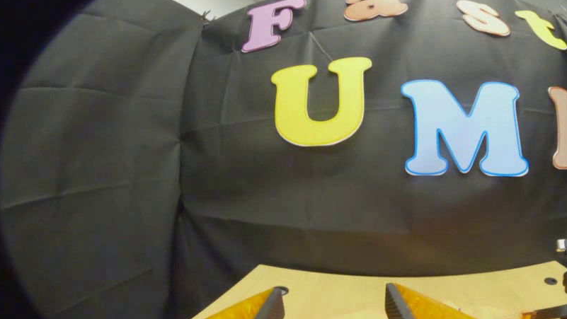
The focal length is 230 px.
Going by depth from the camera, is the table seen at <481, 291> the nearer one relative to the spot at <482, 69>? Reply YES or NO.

YES

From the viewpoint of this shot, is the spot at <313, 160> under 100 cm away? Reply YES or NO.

YES

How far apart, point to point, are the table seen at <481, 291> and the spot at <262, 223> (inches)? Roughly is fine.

They're about 31 in apart.

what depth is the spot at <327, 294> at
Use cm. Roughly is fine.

Roughly 54 cm.

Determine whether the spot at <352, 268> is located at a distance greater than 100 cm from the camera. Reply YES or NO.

NO

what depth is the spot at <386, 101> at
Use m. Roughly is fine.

0.64 m, roughly.

